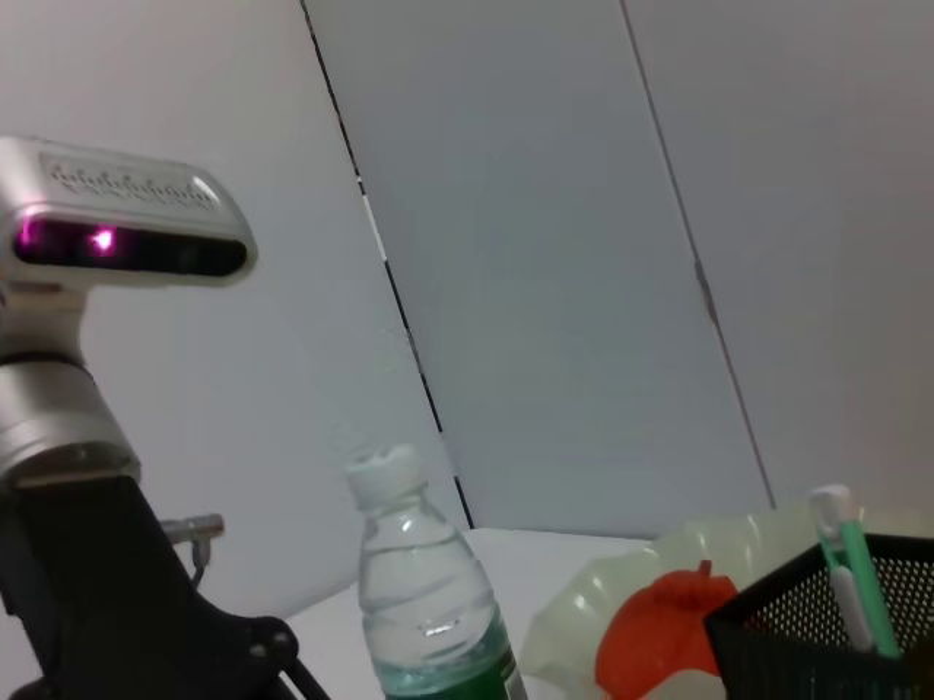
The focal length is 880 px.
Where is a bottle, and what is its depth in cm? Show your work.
Location: (432, 620)
Edge pixels: (361, 604), (481, 566)
Span in the image = √((481 − 361)² + (604 − 566)²) = 126 px
Actual span ≈ 5.3 cm
Distance from the camera = focal length × actual span / span in the image = 880 × 5.3 / 126 = 37.0 cm
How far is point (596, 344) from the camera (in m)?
0.708
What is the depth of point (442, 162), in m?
0.800
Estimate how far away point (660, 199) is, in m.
0.615
